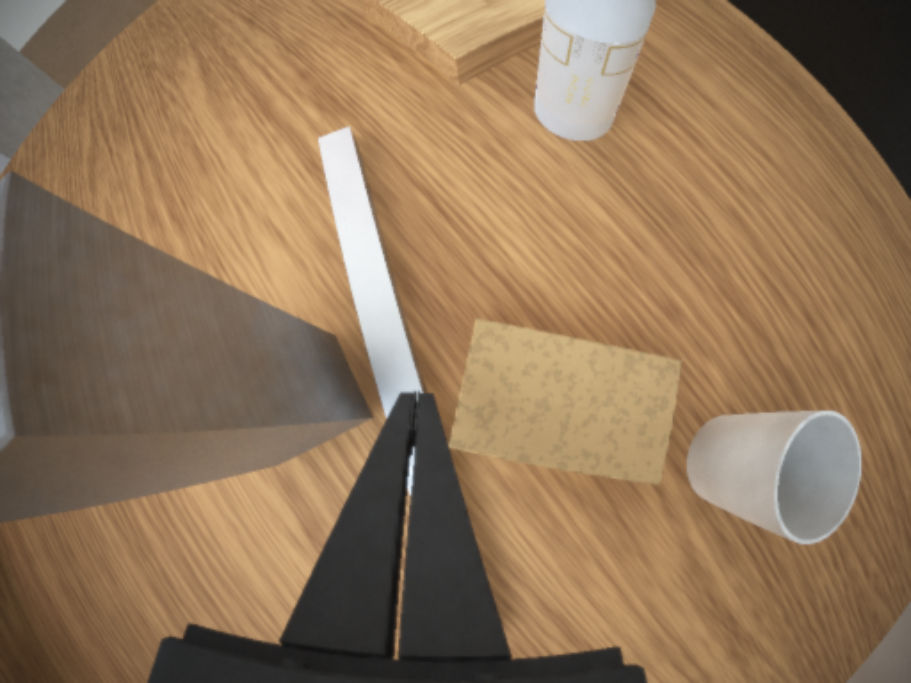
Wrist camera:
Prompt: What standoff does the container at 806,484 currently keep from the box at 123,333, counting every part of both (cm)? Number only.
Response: 15.7

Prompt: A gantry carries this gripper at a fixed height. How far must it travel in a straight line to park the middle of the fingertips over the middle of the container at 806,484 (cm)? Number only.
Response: 15.1

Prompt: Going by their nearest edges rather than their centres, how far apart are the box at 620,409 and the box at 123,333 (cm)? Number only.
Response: 4.1

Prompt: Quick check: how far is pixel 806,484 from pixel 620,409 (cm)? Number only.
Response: 10.1

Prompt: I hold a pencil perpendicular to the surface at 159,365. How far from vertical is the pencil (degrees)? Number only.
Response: 90

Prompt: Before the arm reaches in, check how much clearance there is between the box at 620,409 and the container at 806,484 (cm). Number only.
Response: 2.8

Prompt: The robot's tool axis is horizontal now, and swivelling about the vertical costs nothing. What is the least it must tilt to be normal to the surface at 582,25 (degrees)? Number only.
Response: 0

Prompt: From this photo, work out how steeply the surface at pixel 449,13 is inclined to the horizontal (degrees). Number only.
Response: 0

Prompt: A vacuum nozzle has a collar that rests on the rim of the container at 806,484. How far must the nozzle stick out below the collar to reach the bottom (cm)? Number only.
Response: 7.3

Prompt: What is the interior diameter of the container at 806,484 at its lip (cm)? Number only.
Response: 4.7

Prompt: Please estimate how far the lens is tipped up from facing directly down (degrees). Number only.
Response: 10

